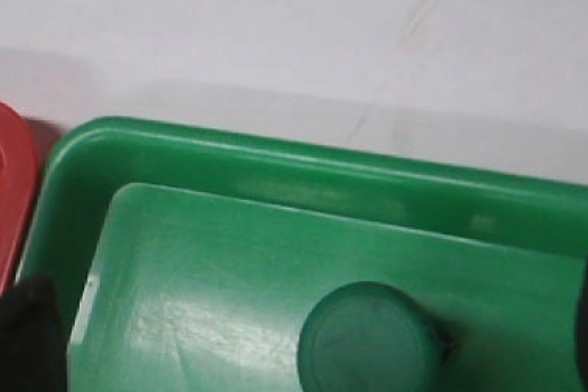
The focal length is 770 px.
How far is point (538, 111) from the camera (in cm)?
29.1
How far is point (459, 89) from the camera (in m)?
0.301
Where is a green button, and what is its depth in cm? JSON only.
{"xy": [370, 353], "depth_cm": 20.2}
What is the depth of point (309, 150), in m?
0.277
